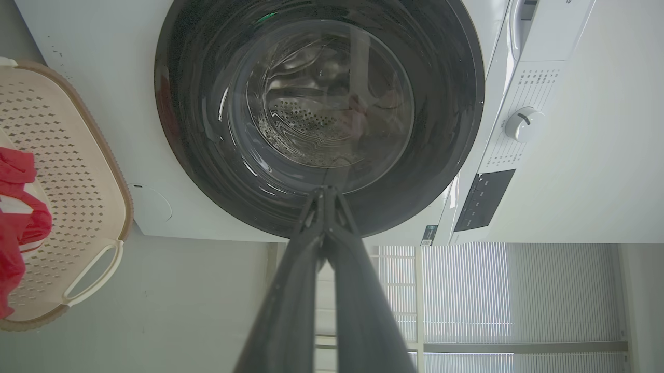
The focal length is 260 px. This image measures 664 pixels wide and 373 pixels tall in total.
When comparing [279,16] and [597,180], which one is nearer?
[279,16]

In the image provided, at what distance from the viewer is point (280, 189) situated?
515 millimetres

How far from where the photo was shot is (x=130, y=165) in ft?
1.671

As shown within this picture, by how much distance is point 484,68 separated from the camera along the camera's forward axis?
351 millimetres

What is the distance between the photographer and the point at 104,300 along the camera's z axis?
560 millimetres

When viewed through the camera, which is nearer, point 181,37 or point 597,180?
point 181,37

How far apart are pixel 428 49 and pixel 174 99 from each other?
0.380m

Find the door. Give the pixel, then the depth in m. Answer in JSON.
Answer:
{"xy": [319, 114], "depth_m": 0.474}

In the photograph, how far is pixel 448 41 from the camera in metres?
0.326

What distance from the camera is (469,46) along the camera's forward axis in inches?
13.00

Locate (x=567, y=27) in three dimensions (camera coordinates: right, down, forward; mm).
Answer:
(343, -222, 346)

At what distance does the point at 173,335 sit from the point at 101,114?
71.5 centimetres

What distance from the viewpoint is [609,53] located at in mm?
371

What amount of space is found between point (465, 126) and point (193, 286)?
97.9cm

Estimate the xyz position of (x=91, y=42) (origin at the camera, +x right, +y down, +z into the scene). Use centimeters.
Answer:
(-37.6, -21.7, 38.0)

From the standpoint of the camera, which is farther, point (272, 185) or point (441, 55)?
point (272, 185)

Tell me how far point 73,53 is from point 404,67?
528 mm

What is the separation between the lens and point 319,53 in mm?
408
